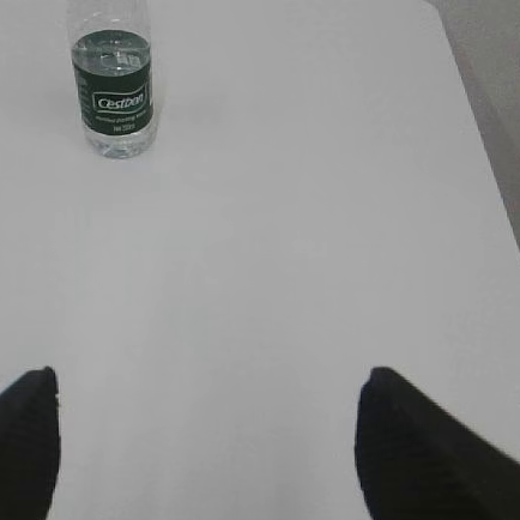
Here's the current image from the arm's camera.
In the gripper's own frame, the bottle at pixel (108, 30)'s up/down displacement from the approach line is 2.1 in up.
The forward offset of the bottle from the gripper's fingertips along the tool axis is 13.1 in.
